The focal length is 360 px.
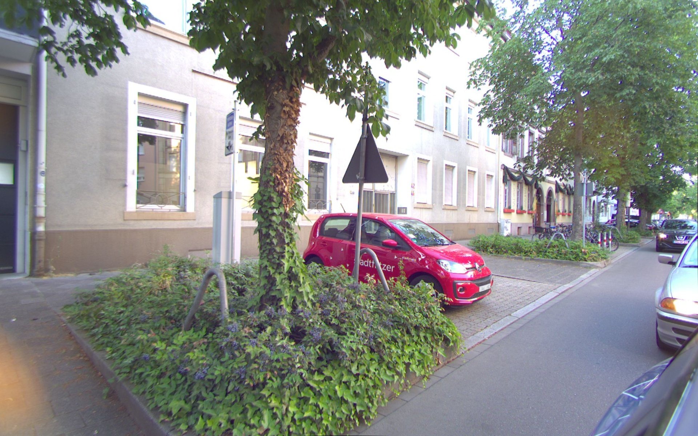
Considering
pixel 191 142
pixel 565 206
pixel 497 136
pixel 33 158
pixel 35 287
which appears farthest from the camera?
pixel 565 206

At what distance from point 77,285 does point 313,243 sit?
13.2ft

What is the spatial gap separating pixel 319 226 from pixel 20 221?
5573mm

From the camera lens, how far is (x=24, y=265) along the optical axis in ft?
22.4

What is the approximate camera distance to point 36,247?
255 inches

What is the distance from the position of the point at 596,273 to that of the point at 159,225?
11.1m

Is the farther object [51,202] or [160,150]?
[160,150]

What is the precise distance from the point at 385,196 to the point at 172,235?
972 centimetres

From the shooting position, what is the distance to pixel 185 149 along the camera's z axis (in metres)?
8.58

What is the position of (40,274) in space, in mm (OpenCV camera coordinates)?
(-5418, 1051, 6445)

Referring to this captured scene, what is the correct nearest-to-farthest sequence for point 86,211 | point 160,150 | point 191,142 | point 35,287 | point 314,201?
point 35,287
point 86,211
point 191,142
point 314,201
point 160,150

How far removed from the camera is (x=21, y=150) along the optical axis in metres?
6.70

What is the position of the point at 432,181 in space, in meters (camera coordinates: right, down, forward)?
(4.00, -1.42, 16.43)

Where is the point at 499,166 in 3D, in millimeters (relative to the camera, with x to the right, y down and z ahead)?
(9577, -2821, 22255)

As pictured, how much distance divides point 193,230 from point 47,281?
9.47ft

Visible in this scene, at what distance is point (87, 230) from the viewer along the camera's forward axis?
7042mm

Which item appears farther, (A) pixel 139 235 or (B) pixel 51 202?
(A) pixel 139 235

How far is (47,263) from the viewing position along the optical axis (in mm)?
6598

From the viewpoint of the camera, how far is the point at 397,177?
15529mm

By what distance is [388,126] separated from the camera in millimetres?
3215

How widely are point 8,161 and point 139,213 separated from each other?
7.59 feet

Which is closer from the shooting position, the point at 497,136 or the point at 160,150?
the point at 160,150

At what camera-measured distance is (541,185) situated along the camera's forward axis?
29065 mm
